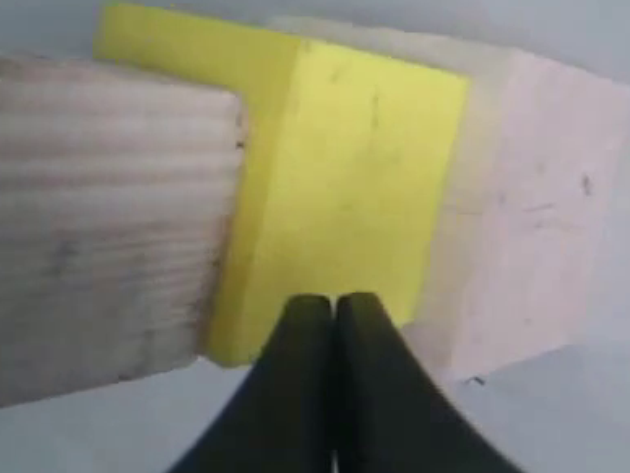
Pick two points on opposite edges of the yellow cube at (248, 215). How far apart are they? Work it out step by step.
Actual span: about 5.9 cm
Opposite edges: (217, 361), (288, 34)
Span in pixels = sqrt((288 - 217)^2 + (361 - 34)^2) = 335 px
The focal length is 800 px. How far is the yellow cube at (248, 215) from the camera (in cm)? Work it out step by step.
Depth = focal length * actual span / span in pixels = 800 * 5.9 / 335 = 14.1 cm
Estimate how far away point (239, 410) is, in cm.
8.5
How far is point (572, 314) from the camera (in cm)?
23.2
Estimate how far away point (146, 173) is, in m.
0.125
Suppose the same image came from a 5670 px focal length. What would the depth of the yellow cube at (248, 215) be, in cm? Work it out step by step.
Depth = focal length * actual span / span in pixels = 5670 * 5.9 / 335 = 99.9 cm
